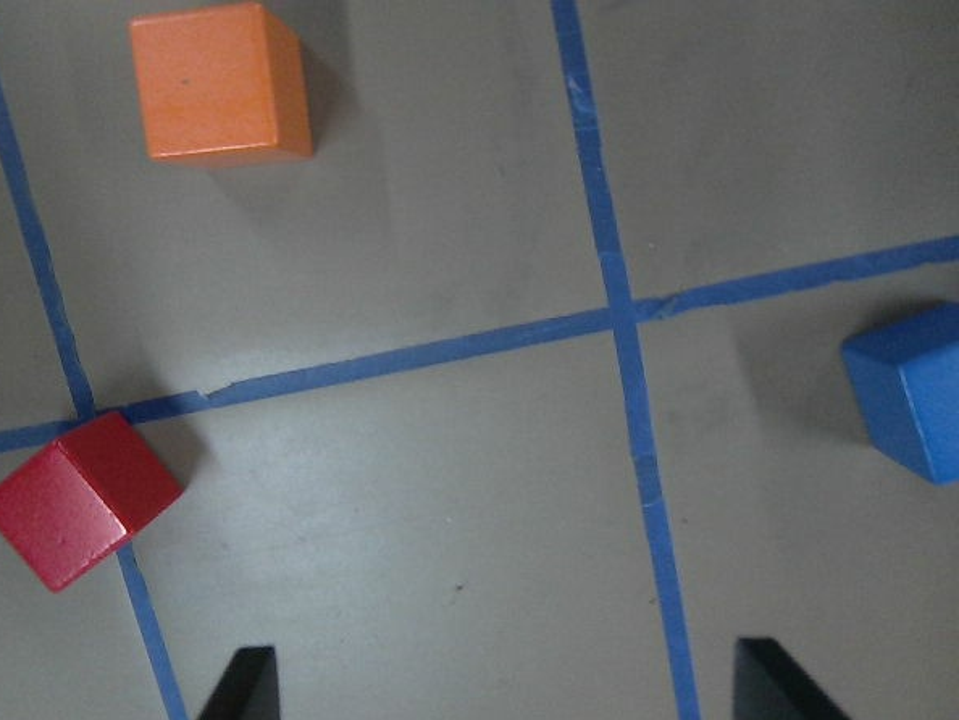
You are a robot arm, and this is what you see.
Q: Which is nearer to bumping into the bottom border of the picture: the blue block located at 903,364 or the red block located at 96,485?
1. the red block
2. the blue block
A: 1
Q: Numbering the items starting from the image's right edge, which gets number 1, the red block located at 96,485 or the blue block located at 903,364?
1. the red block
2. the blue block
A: 2
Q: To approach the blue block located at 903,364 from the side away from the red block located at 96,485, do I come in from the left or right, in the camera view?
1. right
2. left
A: 1
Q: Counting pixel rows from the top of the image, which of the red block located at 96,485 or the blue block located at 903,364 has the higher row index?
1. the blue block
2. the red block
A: 2
